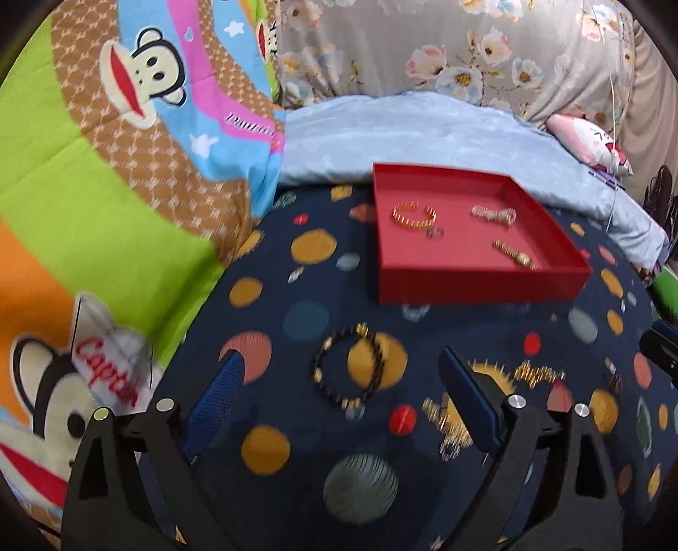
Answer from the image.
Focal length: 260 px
Question: In this photo, does the surface at column 230, row 393 lie less than 1.5 in from the point the shot was taken from? (yes/no)
Answer: No

Question: In this photo, does the surface at column 443, row 140 lie less than 41 in from the point the shot was taken from? (yes/no)
Answer: Yes

Question: In this photo, does the surface at column 226, row 178 lie less than 20 in from the point the shot was taken from? (yes/no)
Answer: Yes

